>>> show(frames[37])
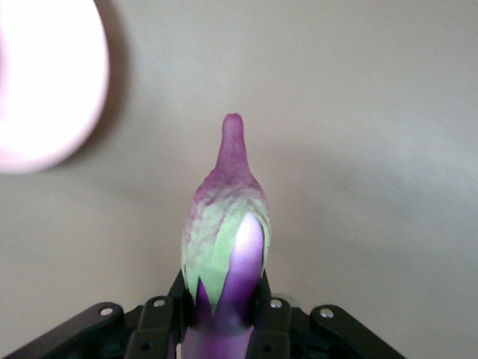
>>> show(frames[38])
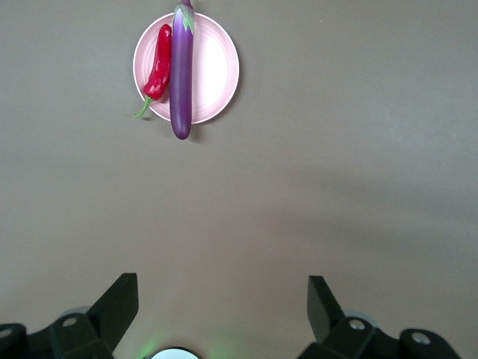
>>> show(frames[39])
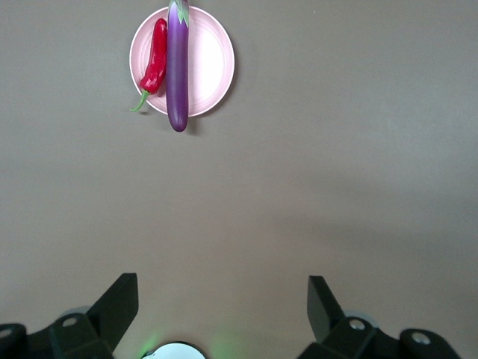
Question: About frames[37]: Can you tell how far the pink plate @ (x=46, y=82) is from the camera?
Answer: Approximately 24.2 cm.

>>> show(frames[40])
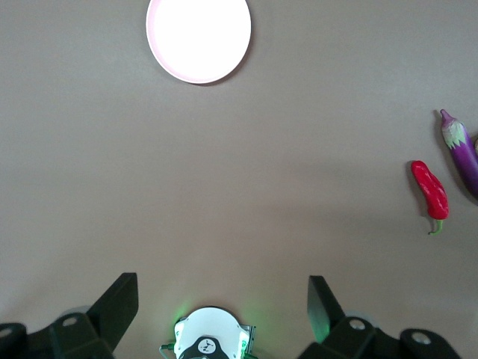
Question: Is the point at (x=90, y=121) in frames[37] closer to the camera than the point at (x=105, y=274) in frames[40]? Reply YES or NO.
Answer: YES.

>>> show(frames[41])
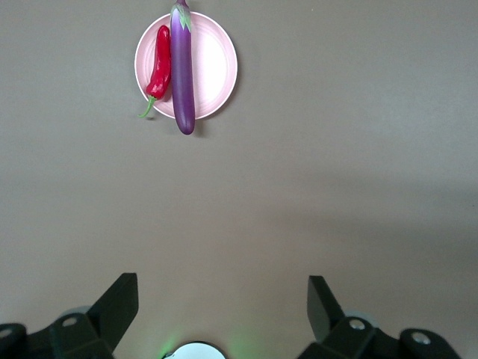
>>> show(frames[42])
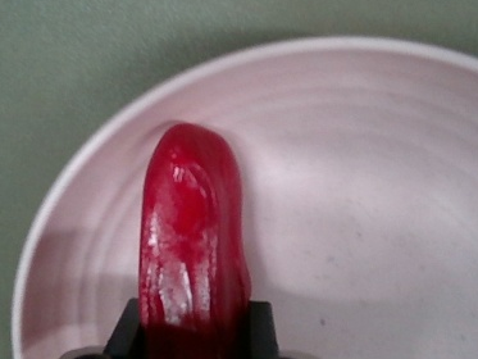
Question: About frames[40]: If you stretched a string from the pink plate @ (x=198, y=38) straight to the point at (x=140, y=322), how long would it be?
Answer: Approximately 67.8 cm.

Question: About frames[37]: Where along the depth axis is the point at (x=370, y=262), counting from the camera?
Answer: Approximately 27.3 cm.

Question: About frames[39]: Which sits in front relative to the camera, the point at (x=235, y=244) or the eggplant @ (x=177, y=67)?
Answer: The eggplant @ (x=177, y=67).

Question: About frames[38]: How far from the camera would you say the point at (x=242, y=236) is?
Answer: Approximately 61.4 cm.

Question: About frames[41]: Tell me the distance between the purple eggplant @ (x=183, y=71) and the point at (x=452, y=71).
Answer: Approximately 51.3 cm.

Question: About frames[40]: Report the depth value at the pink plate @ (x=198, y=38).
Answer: Approximately 55.2 cm.

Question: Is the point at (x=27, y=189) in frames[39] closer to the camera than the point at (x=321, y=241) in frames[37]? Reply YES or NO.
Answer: NO.

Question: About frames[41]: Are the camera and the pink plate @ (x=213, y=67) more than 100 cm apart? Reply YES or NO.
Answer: NO.

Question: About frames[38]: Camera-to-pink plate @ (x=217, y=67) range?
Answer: Approximately 54.2 cm.

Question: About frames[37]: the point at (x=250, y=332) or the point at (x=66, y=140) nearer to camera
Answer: The point at (x=250, y=332).

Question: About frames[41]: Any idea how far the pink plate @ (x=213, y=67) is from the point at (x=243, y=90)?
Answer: Approximately 7.3 cm.

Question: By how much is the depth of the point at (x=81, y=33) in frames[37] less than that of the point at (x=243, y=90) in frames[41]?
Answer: 34.6 cm.

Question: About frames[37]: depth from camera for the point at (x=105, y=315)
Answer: Approximately 10.6 cm.

